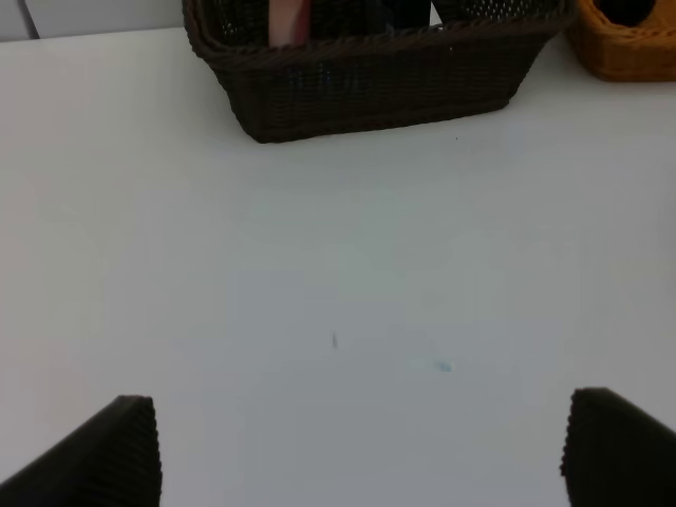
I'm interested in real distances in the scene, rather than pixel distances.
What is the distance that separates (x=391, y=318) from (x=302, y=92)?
0.184 meters

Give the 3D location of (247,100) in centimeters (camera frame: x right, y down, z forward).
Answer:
(-7.1, -11.6, 47.4)

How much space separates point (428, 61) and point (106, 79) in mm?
298

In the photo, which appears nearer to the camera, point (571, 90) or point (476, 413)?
point (476, 413)

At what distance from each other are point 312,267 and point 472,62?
201 millimetres

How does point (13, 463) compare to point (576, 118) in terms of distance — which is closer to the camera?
point (13, 463)

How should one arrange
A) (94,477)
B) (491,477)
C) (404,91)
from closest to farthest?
(94,477) < (491,477) < (404,91)

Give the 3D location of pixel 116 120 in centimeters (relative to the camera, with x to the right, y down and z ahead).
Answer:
(-19.3, -11.6, 54.8)

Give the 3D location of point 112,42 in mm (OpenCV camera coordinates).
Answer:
(-222, -207, 622)

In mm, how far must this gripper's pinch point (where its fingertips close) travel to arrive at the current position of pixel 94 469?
49

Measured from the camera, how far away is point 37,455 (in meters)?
0.361

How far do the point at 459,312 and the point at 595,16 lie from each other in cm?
29.8

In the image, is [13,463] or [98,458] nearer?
[98,458]

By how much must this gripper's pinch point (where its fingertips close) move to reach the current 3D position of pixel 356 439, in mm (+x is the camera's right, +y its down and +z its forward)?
(4, 75, 247)

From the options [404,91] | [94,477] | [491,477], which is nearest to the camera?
[94,477]

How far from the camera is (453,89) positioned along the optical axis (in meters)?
0.514

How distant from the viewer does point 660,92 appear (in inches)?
23.24

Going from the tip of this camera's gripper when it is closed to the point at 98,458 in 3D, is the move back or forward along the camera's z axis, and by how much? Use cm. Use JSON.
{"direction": "back", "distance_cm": 2.6}

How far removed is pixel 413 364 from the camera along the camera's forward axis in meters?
0.403

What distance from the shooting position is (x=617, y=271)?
45.5 cm

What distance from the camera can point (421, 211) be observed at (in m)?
0.488

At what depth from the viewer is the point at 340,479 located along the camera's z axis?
35.6cm

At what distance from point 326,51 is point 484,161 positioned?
167 mm

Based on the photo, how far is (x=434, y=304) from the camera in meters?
0.433

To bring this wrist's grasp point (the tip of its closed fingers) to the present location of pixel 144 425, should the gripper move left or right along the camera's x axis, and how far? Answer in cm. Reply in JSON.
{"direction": "left", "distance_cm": 3.9}

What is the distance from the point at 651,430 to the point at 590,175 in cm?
45.3

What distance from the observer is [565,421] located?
38.0 centimetres
